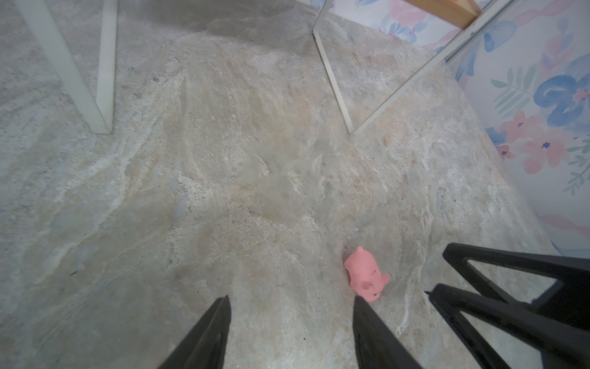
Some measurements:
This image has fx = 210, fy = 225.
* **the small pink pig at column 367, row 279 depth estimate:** 20.4 cm
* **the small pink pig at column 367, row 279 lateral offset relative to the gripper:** 7.6 cm right
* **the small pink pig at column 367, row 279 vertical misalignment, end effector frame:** 8.0 cm down
